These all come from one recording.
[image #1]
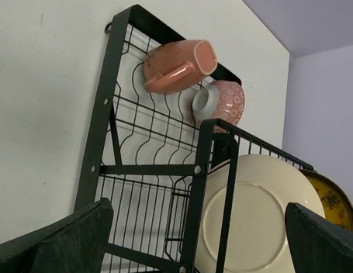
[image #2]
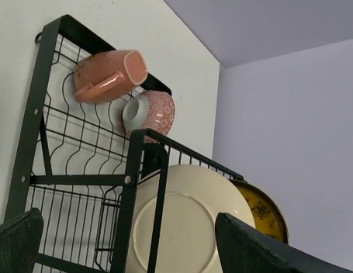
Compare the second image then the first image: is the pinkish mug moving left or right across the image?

right

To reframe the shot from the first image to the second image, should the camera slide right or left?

right

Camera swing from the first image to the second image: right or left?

right

